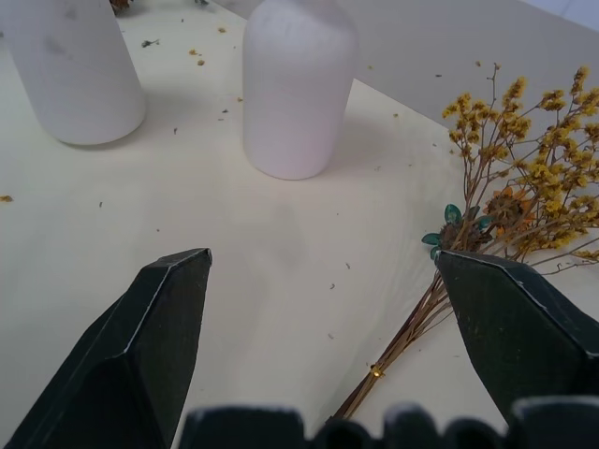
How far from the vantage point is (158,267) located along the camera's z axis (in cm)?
7.8

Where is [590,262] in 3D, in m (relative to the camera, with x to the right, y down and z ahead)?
(0.244, 0.032, 0.301)

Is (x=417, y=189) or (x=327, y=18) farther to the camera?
(x=417, y=189)

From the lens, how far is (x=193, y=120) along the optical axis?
0.331 metres

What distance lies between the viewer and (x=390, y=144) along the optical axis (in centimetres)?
36.3

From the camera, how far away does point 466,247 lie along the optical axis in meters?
0.262

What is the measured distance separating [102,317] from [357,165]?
0.294 m

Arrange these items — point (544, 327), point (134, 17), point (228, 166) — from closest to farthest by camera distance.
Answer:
point (544, 327) → point (228, 166) → point (134, 17)

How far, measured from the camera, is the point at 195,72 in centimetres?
37.2

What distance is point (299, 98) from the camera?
23.4 centimetres

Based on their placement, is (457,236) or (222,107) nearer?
(457,236)

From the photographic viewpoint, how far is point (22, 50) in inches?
8.99

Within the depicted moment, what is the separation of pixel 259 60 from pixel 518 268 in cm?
20.5

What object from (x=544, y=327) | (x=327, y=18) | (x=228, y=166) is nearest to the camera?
(x=544, y=327)

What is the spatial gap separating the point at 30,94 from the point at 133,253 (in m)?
0.135

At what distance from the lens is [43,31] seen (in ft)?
0.714

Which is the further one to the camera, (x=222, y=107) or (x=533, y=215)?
(x=222, y=107)

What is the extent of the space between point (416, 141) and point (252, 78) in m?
0.198

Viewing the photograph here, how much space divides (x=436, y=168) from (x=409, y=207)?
0.064 m

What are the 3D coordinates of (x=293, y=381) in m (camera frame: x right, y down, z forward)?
(-0.001, 0.093, 0.218)

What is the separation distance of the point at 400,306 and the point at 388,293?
12mm

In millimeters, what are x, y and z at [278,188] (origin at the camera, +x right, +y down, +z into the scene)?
(-13, -29, 304)

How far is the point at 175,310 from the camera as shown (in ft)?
0.250
